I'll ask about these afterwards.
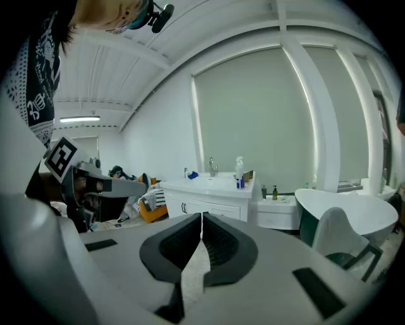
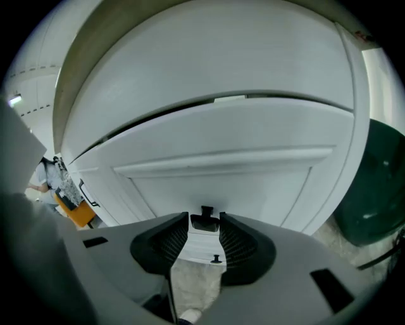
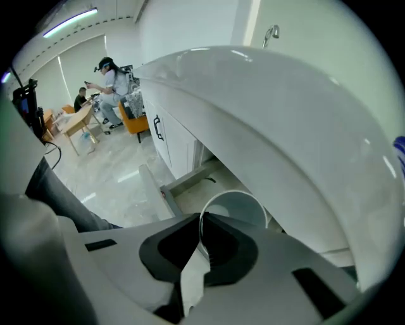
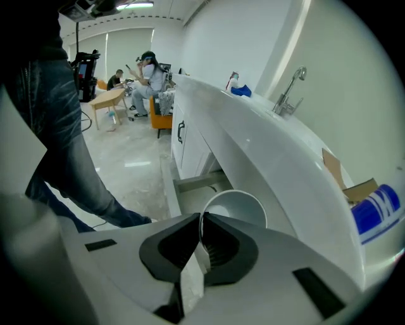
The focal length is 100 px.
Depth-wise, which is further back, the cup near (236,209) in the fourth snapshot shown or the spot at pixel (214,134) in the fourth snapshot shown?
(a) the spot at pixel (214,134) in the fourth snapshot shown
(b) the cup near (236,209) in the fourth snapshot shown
(a)
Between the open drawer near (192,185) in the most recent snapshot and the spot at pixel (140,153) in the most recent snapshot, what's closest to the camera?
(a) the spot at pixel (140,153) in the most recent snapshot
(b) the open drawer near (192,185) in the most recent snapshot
(b)
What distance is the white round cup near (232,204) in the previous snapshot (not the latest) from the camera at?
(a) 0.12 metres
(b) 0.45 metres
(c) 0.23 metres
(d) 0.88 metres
(a)
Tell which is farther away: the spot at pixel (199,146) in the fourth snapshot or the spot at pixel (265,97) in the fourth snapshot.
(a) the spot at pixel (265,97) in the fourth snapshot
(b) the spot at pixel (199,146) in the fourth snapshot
(a)
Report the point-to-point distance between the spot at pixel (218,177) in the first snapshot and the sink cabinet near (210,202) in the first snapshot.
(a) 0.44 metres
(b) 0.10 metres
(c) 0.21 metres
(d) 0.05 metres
(a)
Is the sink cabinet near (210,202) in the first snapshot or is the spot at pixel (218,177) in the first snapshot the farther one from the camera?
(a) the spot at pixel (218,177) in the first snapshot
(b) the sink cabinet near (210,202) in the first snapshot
(a)
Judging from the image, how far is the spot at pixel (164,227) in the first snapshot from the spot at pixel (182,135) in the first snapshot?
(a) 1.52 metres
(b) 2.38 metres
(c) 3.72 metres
(a)
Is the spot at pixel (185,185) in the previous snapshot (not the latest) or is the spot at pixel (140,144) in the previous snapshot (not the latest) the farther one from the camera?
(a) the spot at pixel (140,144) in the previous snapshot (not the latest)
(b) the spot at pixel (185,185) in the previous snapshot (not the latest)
(a)
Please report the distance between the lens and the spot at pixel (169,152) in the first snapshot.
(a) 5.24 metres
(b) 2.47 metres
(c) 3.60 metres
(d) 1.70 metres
(d)
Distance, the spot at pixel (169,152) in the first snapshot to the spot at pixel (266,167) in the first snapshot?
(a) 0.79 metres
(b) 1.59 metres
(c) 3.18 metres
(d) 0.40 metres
(b)
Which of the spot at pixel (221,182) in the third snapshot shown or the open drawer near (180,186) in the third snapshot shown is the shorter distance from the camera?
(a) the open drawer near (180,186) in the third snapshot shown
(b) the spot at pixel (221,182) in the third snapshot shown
(a)
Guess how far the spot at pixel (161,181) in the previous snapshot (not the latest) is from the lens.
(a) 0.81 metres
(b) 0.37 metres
(a)
